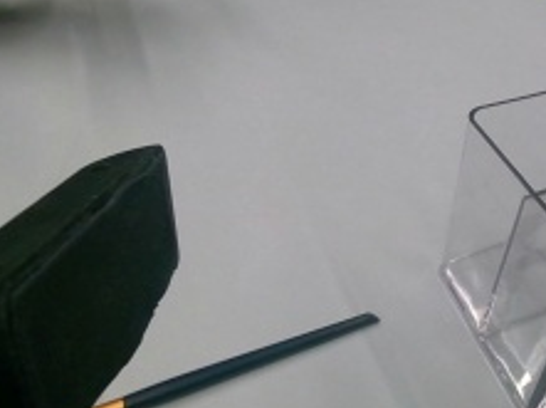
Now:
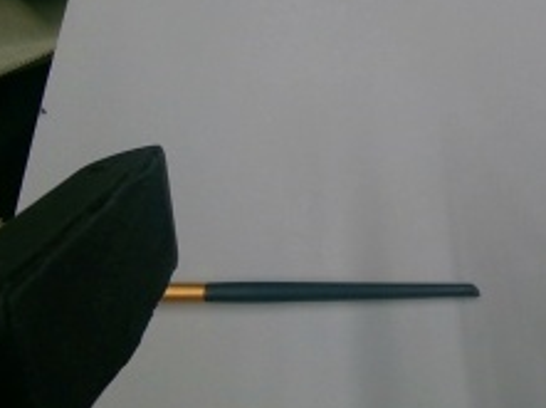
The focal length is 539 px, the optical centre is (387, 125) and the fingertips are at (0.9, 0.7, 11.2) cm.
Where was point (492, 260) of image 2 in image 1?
[381, 291]
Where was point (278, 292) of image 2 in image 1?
[195, 379]
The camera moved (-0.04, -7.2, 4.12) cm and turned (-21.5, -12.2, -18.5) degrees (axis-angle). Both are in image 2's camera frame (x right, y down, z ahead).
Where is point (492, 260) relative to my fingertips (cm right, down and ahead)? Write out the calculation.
Match in image 1: (381, 291)
Lens distortion: small
Without the rotation = (381, 291) rotated by (21.5, 12.2, 18.5) degrees = (475, 95)
Shift in y = 95 - 260 = -165 px
Pixels from centre = 95 - 125 = -30 px
Depth = (focal length * move down - pixels from centre * move ahead) / shift = (539 * (-7.2) - (-30) * 4.12) / (-165) = (-3880.8 - (-123.6)) / (-165) = -3757.2 / (-165) = 22.8 cm
Right of the camera = (x - centre x) * depth / focal length = (492 - 387) * 22.8 / 539 = 4.4 cm
Down from the camera = (y - centre y) * depth / focal length = (260 - 125) * 22.8 / 539 = 5.7 cm
From the fingertips = (right, down, depth) - fingertips = (4.4, 5.7, 22.8) - (0.9, 0.7, 11.2) = (3.5, 5.0, 11.6) cm
If I closed now, would that point be between the fingertips? no
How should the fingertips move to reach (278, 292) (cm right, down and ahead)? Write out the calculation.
Match in image 1: (195, 379)
Lens distortion: small
Without the rotation = (195, 379) rotated by (21.5, 12.2, 18.5) degrees = (295, 110)
Shift in y = 110 - 292 = -182 px
Pixels from centre = 110 - 125 = -15 px
Depth = (focal length * move down - pixels from centre * move ahead) / shift = (539 * (-7.2) - (-15) * 4.12) / (-182) = (-3880.8 - (-61.8)) / (-182) = -3819 / (-182) = 21.0 cm
Right of the camera = (x - centre x) * depth / focal length = (278 - 387) * 21.0 / 539 = -4.2 cm
Down from the camera = (y - centre y) * depth / focal length = (292 - 125) * 21.0 / 539 = 6.5 cm
From the fingertips = (right, down, depth) - fingertips = (-4.2, 6.5, 21.0) - (0.9, 0.7, 11.2) = (-5.1, 5.8, 9.8) cm
If I closed now, would that point be between the fingertips? no
